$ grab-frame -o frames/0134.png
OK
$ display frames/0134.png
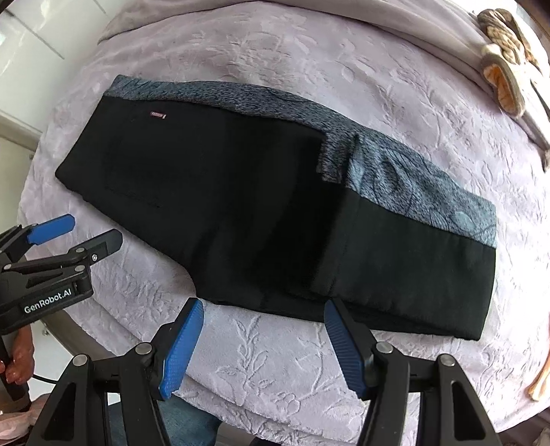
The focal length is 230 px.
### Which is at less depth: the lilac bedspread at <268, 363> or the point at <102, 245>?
The point at <102, 245>.

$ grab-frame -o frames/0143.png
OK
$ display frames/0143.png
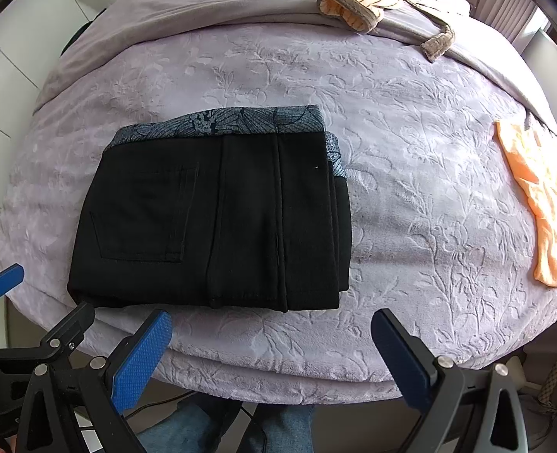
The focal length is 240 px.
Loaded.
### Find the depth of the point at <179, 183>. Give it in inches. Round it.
8 in.

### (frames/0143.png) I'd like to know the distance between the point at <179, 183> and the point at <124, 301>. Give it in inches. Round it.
5 in.

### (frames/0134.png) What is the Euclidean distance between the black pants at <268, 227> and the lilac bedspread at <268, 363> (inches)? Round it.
5 in.

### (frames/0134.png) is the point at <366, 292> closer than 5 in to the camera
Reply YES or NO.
NO.

